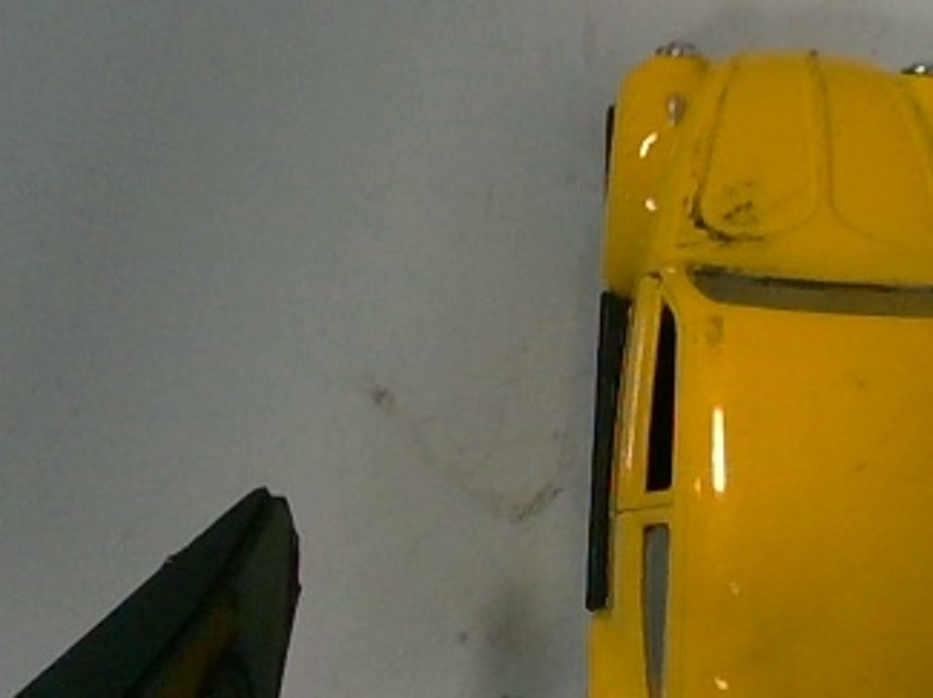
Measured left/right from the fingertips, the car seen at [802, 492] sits 0.4 inches to the right.
